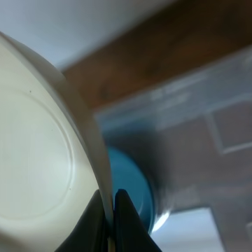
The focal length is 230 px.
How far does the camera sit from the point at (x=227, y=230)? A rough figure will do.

0.34 metres.

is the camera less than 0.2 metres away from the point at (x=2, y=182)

Yes.

